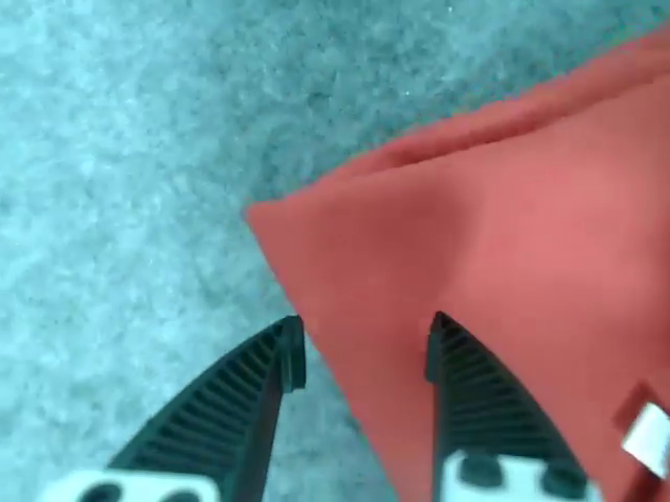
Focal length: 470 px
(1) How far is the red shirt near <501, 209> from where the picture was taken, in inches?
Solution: 5.5 in.
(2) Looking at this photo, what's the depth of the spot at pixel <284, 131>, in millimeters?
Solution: 147 mm.
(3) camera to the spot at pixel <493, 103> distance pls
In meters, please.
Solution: 0.142 m.
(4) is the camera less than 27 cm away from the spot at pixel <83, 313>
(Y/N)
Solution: Y.
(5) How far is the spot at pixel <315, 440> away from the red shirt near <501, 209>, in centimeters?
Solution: 10.2 cm.
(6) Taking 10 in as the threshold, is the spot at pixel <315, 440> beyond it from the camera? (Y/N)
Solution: N.
